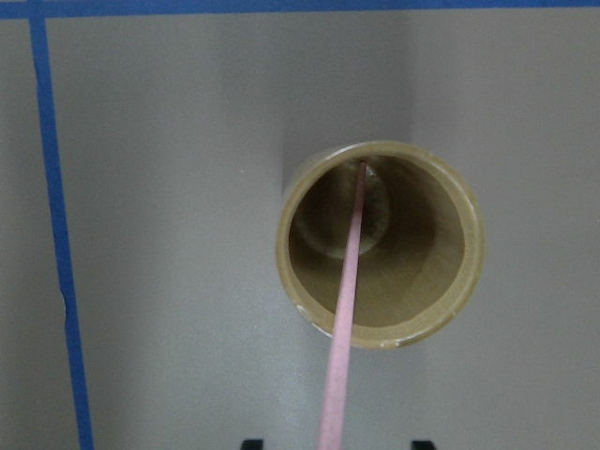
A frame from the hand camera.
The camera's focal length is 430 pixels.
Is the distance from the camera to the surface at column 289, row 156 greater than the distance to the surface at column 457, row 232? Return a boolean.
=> true
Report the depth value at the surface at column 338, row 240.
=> 28.2 cm or so.
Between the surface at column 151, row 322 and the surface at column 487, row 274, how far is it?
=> I'd say 23.8 cm.
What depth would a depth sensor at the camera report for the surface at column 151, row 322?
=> I'd say 30.3 cm.
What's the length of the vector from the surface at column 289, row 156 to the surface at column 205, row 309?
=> Roughly 12.1 cm.
